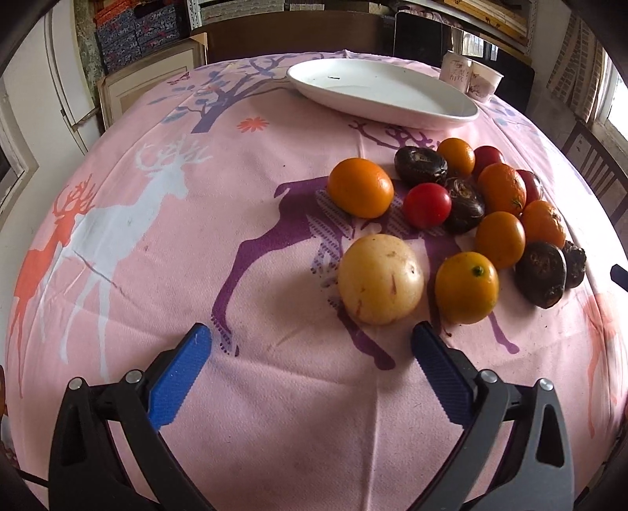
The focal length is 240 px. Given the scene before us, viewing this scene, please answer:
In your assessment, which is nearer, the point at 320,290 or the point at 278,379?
the point at 278,379

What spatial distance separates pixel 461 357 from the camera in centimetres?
7.4

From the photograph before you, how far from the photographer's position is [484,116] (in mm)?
279

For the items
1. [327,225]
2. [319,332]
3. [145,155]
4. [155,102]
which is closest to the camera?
[319,332]

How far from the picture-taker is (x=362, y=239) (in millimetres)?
109

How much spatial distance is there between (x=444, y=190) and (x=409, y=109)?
96mm

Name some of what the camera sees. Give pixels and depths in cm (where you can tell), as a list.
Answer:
- chair (589, 157)
- pink deer-print tablecloth (274, 393): 9.6 cm
- empty white oval plate (382, 92): 27.2 cm

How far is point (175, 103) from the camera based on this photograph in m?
0.281

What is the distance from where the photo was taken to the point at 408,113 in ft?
0.571

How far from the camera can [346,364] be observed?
10.3cm

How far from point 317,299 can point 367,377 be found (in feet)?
0.152

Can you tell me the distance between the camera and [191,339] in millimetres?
90

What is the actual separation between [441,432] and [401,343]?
0.052m

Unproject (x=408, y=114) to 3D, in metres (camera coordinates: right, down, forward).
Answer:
(0.087, -0.130, 0.176)

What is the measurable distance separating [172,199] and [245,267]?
91mm

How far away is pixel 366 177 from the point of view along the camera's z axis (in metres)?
0.129

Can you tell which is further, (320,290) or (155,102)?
(155,102)

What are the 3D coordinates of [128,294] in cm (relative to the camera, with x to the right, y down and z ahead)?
(-11.3, 2.2, 11.8)
